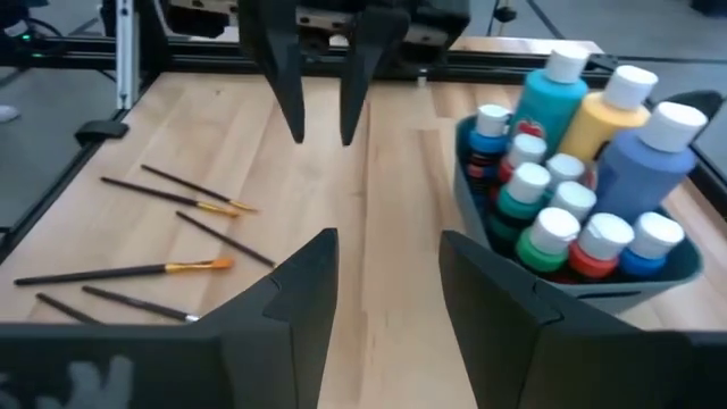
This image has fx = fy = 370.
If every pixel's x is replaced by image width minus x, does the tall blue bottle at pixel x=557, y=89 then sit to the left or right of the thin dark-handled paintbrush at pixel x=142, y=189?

left

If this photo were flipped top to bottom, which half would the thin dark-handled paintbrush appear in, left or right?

left

